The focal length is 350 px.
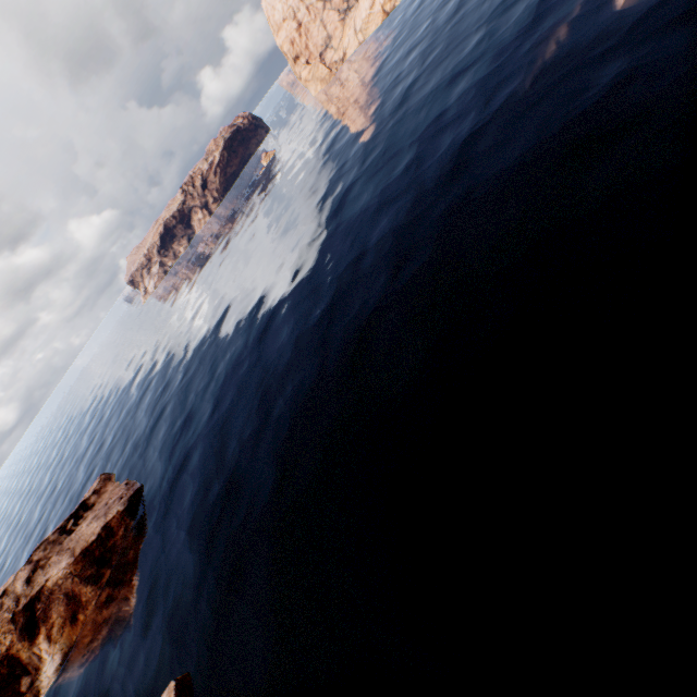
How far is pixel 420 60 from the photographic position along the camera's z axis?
2190 inches

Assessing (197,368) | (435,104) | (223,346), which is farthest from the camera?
(197,368)

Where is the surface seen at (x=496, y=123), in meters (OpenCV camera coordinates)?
(13.24, -20.18, 31.27)

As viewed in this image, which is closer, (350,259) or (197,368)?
(350,259)

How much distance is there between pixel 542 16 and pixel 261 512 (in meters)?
53.6

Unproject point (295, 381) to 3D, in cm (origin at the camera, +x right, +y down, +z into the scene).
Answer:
(-501, 315, 3303)

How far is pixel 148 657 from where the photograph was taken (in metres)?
27.6

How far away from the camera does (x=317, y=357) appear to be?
32406 mm

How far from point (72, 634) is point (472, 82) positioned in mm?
74870

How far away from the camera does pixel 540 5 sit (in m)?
36.6

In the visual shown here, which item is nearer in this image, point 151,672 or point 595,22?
point 151,672

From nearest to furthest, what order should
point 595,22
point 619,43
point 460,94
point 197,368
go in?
point 619,43
point 595,22
point 460,94
point 197,368

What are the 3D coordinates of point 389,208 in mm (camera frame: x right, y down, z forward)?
(4391, -15046, 37469)

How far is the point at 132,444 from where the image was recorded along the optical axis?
60.3 metres

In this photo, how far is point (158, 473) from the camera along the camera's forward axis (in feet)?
149

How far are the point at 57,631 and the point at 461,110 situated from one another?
71014 mm

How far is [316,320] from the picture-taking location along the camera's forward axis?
1425 inches

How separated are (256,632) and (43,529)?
83.9m

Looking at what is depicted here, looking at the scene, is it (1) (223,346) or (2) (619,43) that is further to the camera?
(1) (223,346)

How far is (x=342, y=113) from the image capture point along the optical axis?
2958 inches

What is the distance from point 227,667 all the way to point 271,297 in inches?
1513

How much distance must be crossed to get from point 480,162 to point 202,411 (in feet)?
138

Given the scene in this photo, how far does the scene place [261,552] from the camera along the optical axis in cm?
2459
